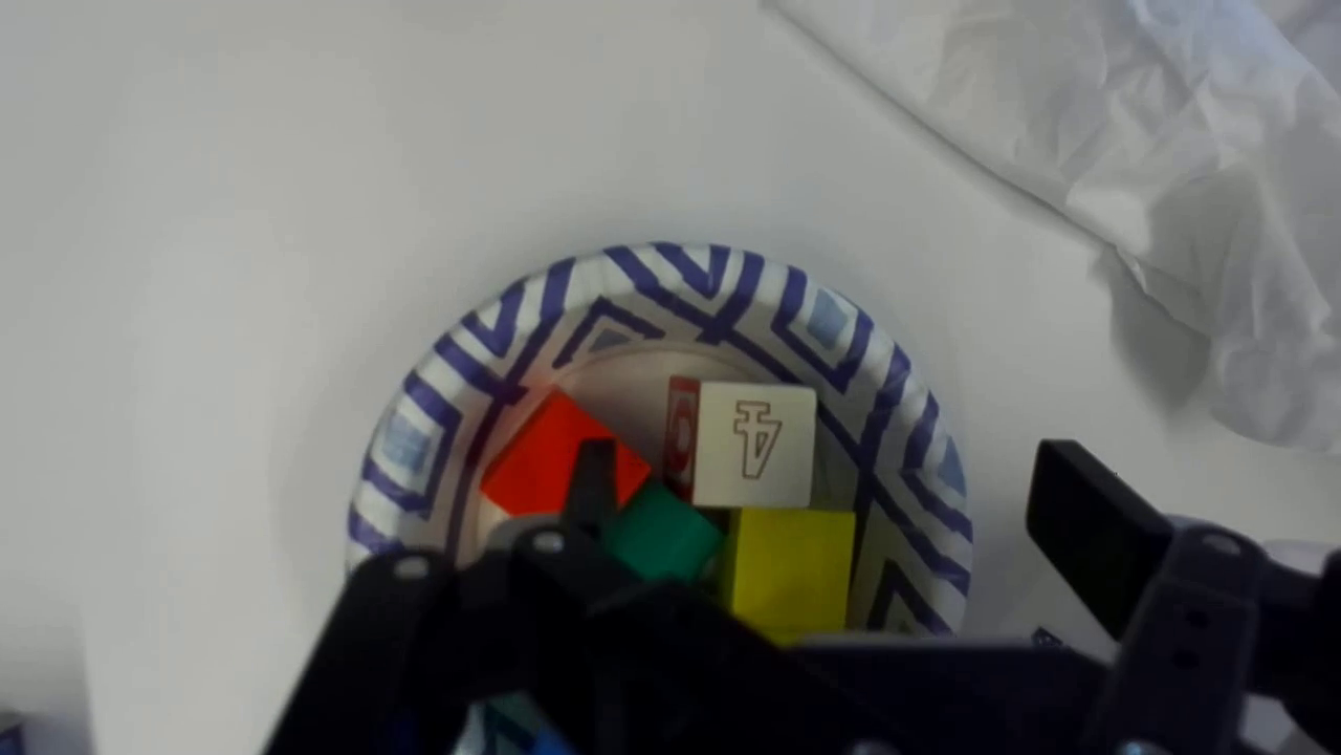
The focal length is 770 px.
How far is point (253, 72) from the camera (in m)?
0.210
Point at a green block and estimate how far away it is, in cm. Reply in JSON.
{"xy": [663, 538], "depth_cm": 20.7}
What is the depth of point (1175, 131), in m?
0.214
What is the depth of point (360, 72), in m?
0.214
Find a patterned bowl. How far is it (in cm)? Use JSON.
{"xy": [635, 313], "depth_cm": 19.5}
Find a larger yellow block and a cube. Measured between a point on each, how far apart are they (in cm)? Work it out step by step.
Larger yellow block: at (789, 543), depth ≈ 20.6 cm
Cube: at (738, 454), depth ≈ 20.3 cm
Gap across the image ≈ 2.8 cm
Depth gap = 20.6 - 20.3 = 0.3 cm
Distance = √(gap across the image² + depth gap²) = √(2.8² + 0.3²) = 2.8 cm
